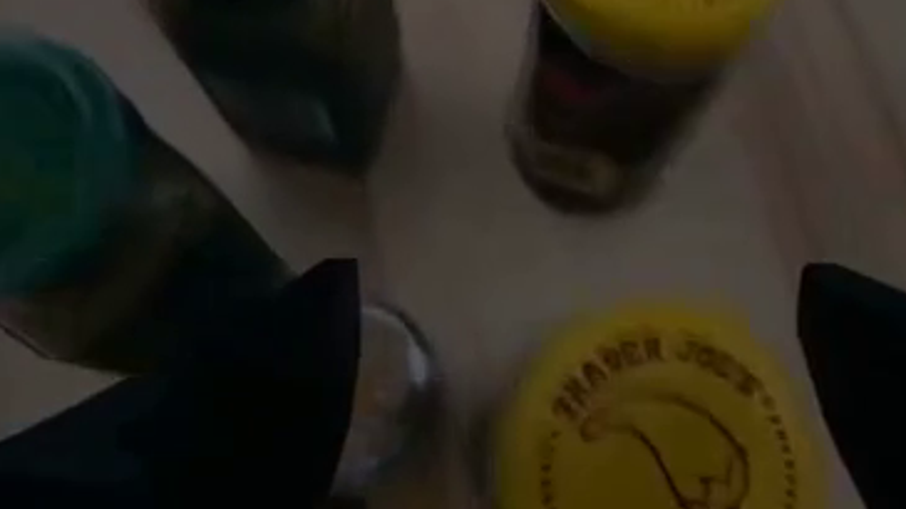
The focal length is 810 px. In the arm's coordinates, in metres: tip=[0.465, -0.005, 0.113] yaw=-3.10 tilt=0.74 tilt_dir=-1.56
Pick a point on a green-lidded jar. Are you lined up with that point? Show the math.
Green-lidded jar: pixel (23, 212)
Spot straight below the gripper: (586, 309)
Gap right in the image ≈ -0.087 m
Gap up in the image ≈ 0.014 m
Image right, in the arm's axes = (cos(yaw), sin(yaw)) = (cos(-3.10), sin(-3.10)) = (-0.999, -0.042)
Image up, in the arm's axes = (-sin(yaw), cos(yaw)) = (0.042, -0.999)
Move = gap right × image right + gap up × image up = -0.087 × (-0.999, -0.042) + 0.014 × (0.042, -0.999) = (0.088, -0.010) m
Target = tip + move = (0.465, -0.005) + (0.088, -0.010) = (0.553, -0.015) m
Length of the move = √(0.088² + (-0.010)²) = 0.089 m
Lined up (within 0.02 m)? 0.089 ≥ 0.02, so no
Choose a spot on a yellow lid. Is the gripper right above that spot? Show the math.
Yellow lid: pixel (656, 472)
Spot straight below the gripper: (586, 309)
Gap right in the image ≈ 0.009 m
Gap up in the image ≈ -0.023 m
Image right, in the arm's axes = (cos(yaw), sin(yaw)) = (cos(-3.10), sin(-3.10)) = (-0.999, -0.042)
Image up, in the arm's axes = (-sin(yaw), cos(yaw)) = (0.042, -0.999)
Move = gap right × image right + gap up × image up = 0.009 × (-0.999, -0.042) + (-0.023) × (0.042, -0.999) = (-0.010, 0.023) m
Target = tip + move = (0.465, -0.005) + (-0.010, 0.023) = (0.455, 0.018) m
Length of the move = √((-0.010)² + 0.023²) = 0.025 m
Lined up (within 0.02 m)? 0.025 ≥ 0.02, so no
